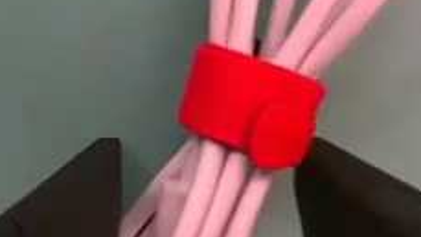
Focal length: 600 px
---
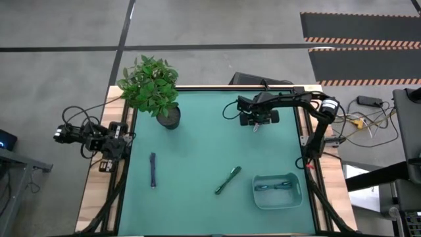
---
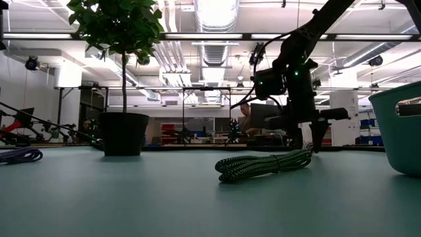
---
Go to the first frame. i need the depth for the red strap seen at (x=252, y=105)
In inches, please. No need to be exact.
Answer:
3
